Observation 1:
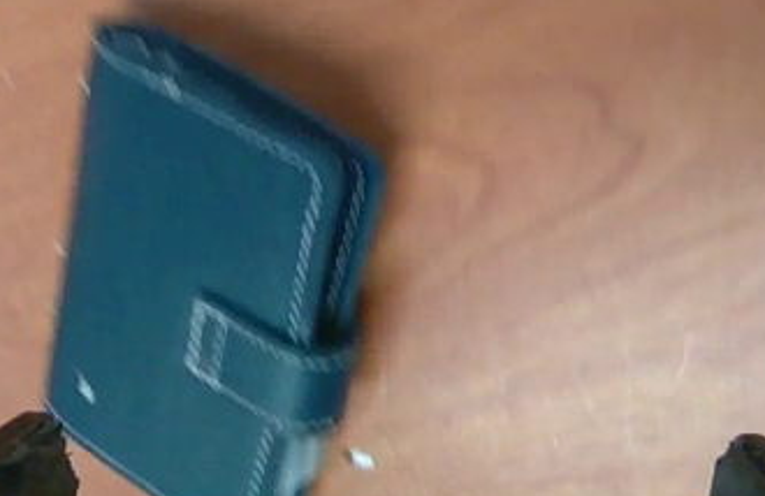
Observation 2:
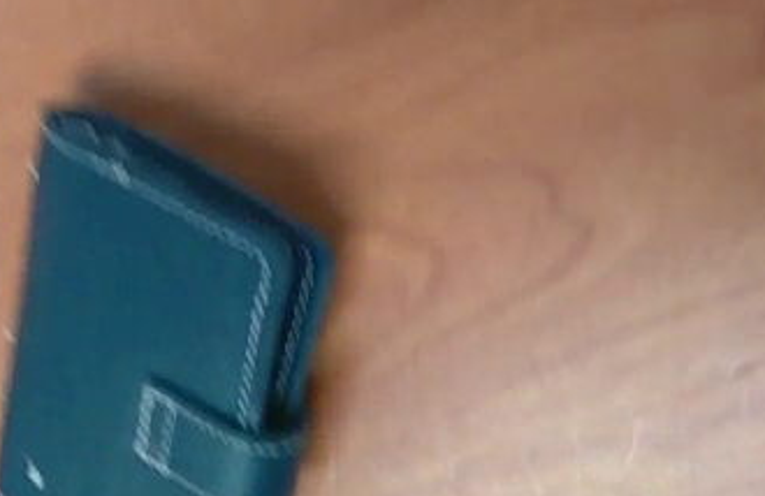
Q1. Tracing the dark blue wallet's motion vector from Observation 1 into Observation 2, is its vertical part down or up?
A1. Down

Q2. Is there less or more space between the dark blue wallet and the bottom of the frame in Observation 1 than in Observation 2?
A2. More

